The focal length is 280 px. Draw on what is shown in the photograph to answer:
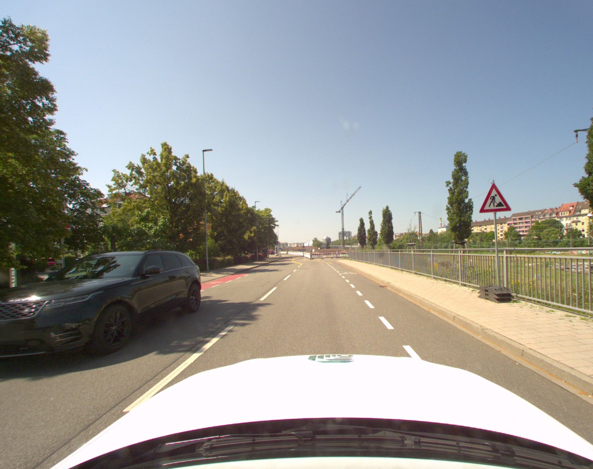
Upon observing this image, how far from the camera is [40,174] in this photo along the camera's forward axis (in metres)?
9.30

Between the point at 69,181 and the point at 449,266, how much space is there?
13969 millimetres

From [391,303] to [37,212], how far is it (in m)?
11.0

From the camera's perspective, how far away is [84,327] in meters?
4.43

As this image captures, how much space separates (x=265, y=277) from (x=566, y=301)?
14309mm

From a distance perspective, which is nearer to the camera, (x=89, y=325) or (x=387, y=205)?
(x=89, y=325)

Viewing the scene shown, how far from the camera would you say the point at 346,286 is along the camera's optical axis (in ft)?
37.4

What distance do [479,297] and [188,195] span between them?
22768 mm

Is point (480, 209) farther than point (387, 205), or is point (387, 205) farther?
point (387, 205)

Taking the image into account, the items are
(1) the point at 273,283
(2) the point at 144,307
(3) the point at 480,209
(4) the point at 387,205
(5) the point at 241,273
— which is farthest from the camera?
(4) the point at 387,205

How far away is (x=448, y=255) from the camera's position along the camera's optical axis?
10138 mm

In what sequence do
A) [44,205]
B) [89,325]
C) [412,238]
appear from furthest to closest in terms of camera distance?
[412,238]
[44,205]
[89,325]

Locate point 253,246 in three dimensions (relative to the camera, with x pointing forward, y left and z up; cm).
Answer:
(4593, 674, -197)

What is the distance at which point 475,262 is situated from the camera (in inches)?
324

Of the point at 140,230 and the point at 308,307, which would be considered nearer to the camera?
the point at 308,307

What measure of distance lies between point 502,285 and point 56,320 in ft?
31.1

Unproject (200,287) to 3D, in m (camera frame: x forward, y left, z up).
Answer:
(7.83, 2.59, -1.43)

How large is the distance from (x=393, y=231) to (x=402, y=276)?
14.2 m

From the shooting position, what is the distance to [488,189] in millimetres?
6486

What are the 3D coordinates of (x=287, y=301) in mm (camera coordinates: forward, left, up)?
(8261, 238, -1999)

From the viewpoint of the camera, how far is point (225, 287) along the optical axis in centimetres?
1309

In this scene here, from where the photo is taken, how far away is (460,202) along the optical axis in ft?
40.3

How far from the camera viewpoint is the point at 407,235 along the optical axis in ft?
64.7
